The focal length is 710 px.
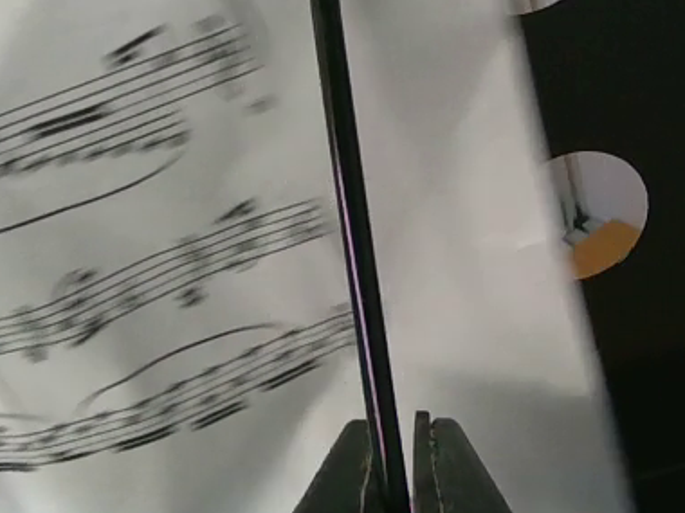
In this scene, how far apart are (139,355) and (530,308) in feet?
0.202

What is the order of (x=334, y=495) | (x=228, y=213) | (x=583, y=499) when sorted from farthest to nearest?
(x=583, y=499) → (x=228, y=213) → (x=334, y=495)

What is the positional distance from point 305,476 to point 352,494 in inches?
2.29

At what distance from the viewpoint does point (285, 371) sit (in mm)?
118

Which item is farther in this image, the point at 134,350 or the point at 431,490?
the point at 134,350

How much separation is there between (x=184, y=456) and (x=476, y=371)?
0.051 m

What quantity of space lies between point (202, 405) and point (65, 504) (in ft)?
0.096

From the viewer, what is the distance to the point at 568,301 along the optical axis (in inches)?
4.36

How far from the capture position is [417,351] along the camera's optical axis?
0.384ft

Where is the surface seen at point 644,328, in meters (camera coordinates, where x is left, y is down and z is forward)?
(-0.049, 0.012, 0.112)

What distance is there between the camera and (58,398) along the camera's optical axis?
115 mm

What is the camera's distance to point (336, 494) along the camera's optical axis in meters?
0.071

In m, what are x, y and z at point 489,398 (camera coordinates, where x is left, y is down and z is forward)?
(-0.025, 0.024, 0.120)

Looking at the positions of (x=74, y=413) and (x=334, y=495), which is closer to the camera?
(x=334, y=495)

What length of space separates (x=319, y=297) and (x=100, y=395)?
0.038 meters

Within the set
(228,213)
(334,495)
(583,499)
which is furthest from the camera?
(583,499)

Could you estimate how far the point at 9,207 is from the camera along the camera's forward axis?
10.0 centimetres

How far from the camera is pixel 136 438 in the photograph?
0.121 metres

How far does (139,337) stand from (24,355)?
0.056 feet

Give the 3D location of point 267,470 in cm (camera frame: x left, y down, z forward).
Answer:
(1.3, 3.7, 12.7)

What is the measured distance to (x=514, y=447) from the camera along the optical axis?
0.124 meters

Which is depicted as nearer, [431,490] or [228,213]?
[431,490]

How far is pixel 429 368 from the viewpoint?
11.8 centimetres
